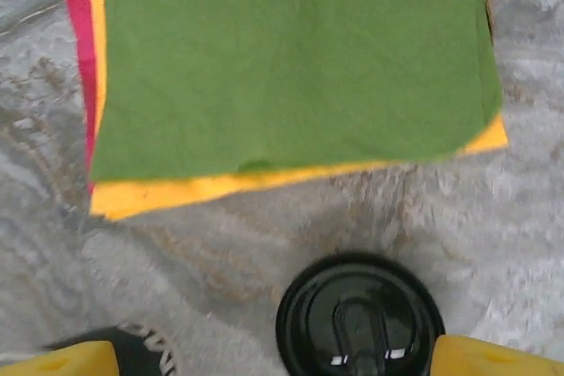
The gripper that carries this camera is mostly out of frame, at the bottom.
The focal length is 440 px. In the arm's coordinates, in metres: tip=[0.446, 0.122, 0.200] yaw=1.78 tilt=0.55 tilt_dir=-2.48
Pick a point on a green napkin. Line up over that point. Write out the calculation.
Green napkin: at (280, 43)
Spot straight below the gripper: (345, 270)
Gap right in the image ~ -0.024 m
Gap up in the image ~ 0.111 m
Image right, in the arm's axes = (cos(yaw), sin(yaw)) = (cos(1.78), sin(1.78)) = (-0.208, 0.978)
Image up, in the arm's axes = (-sin(yaw), cos(yaw)) = (-0.978, -0.208)
Move = gap right * image right + gap up * image up = -0.024 * (-0.208, 0.978) + 0.111 * (-0.978, -0.208) = (-0.104, -0.047) m
Goal = tip + move = (0.446, 0.122) + (-0.104, -0.047) = (0.342, 0.075) m
Distance to move = sqrt((-0.104)**2 + (-0.047)**2) = 0.114 m
Already lined up (within 0.02 m)? 0.114 >= 0.02, so no
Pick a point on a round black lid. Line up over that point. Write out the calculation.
Round black lid: at (358, 322)
Spot straight below the gripper: (345, 270)
Gap right in the image ~ 0.005 m
Gap up in the image ~ -0.032 m
Image right, in the arm's axes = (cos(yaw), sin(yaw)) = (cos(1.78), sin(1.78)) = (-0.208, 0.978)
Image up, in the arm's axes = (-sin(yaw), cos(yaw)) = (-0.978, -0.208)
Move = gap right * image right + gap up * image up = 0.005 * (-0.208, 0.978) + (-0.032) * (-0.978, -0.208) = (0.030, 0.012) m
Goal = tip + move = (0.446, 0.122) + (0.030, 0.012) = (0.476, 0.134) m
Distance to move = sqrt(0.030**2 + 0.012**2) = 0.032 m
Already lined up (within 0.02 m)? 0.032 >= 0.02, so no
